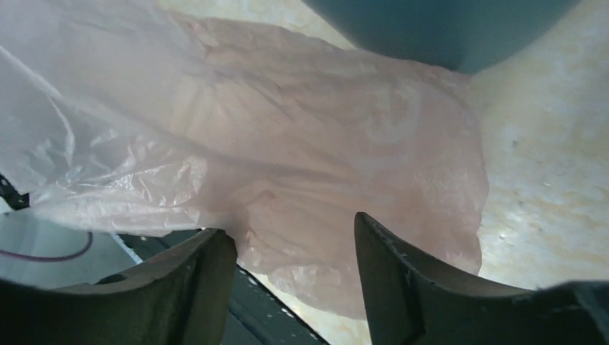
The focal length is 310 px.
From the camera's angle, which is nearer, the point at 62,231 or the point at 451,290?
the point at 451,290

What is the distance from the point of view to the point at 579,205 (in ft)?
0.89

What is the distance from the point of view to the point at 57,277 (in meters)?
0.62

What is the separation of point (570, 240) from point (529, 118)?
115 millimetres

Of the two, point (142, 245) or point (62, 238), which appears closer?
point (142, 245)

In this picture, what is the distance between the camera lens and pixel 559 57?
0.27 metres

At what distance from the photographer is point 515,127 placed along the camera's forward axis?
0.943 ft

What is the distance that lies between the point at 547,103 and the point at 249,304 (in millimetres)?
409

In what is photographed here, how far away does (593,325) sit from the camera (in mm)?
31

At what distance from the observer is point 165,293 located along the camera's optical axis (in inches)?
2.63

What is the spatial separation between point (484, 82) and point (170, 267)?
31.9 centimetres

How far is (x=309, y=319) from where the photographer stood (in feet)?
1.28

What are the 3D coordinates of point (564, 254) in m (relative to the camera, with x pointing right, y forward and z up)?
(0.235, 0.278, -0.073)

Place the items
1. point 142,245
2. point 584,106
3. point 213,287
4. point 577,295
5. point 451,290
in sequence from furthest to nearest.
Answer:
point 142,245 > point 584,106 > point 213,287 > point 451,290 > point 577,295

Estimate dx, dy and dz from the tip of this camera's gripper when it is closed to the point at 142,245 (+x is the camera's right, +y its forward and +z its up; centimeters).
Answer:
(-26.0, 35.3, -9.5)

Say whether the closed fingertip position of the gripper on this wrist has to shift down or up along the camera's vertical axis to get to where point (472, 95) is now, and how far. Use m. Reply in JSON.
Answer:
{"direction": "up", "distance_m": 0.097}

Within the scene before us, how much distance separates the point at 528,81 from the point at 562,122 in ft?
0.15

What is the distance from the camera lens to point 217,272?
4.28 inches

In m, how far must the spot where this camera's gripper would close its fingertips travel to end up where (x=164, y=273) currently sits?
0.08

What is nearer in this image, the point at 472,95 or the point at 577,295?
the point at 577,295

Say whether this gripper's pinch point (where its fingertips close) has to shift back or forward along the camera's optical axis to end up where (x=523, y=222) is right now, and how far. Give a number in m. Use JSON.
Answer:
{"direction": "forward", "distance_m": 0.140}

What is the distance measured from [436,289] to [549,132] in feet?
0.96

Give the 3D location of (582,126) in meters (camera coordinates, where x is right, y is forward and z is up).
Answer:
(0.241, 0.267, 0.042)

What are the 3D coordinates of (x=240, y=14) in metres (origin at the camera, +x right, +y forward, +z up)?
(-0.084, 0.405, 0.209)

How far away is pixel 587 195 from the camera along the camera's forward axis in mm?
268

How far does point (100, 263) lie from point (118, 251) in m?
0.06

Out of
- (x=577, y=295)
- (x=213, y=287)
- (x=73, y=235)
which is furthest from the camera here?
(x=73, y=235)
